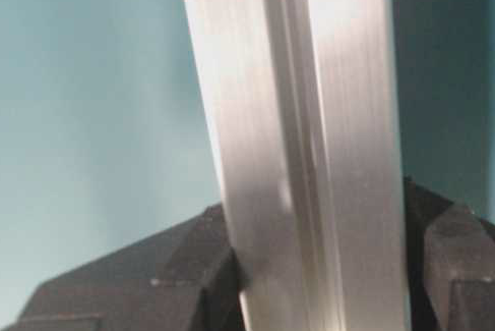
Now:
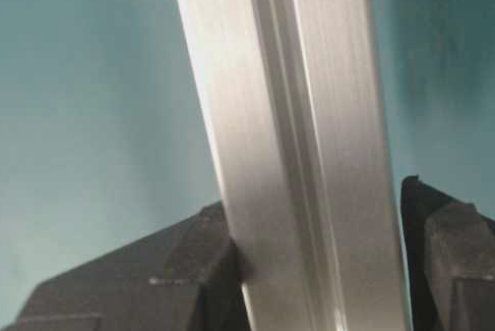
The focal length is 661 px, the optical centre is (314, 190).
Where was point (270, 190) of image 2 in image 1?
moved
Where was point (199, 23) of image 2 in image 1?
moved
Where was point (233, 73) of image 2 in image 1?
moved
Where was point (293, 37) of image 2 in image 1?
moved
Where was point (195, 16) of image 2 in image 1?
moved
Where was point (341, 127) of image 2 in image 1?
moved
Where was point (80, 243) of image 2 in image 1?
out of view
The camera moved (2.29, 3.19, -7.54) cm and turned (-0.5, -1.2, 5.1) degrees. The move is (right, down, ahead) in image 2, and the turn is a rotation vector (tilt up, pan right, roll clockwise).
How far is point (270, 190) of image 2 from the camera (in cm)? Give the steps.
Match in image 1: it moved, so can't triangulate
Depth ≈ 11.3 cm
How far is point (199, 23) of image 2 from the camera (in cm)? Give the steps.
Match in image 1: it moved, so can't triangulate
Depth ≈ 10.5 cm
